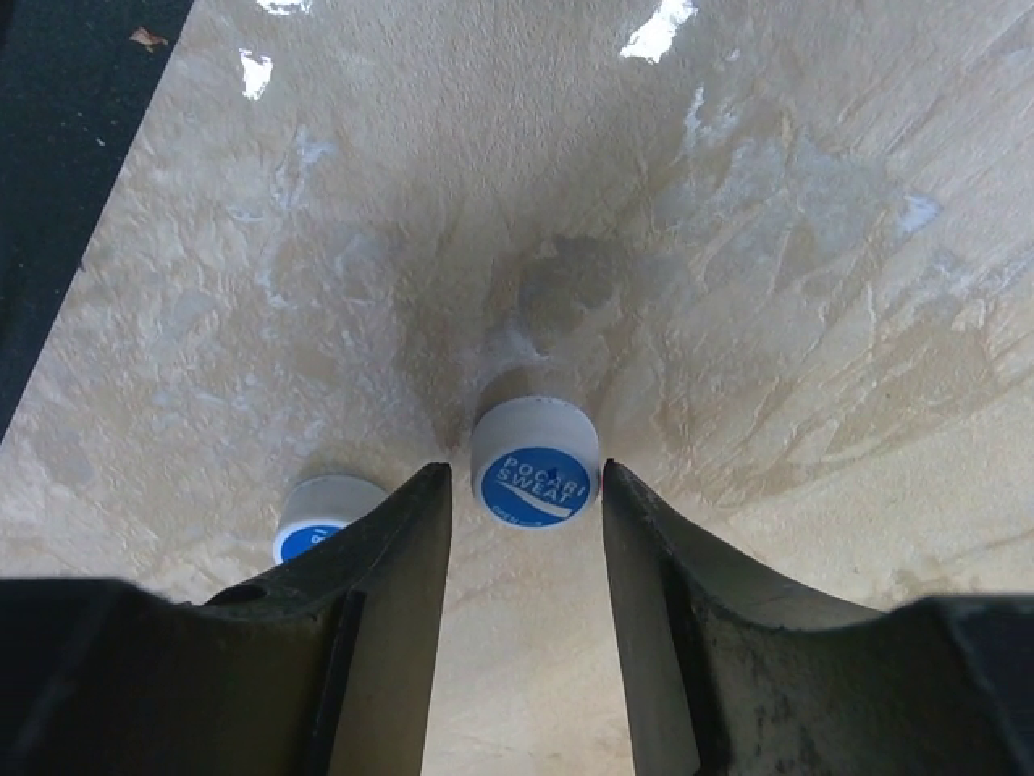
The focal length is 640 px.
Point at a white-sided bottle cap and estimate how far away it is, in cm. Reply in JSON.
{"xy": [537, 443], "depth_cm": 13.3}
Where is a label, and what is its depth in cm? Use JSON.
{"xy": [537, 485], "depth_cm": 13.8}
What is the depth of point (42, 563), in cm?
17.8
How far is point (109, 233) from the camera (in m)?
0.123
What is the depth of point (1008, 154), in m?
0.117
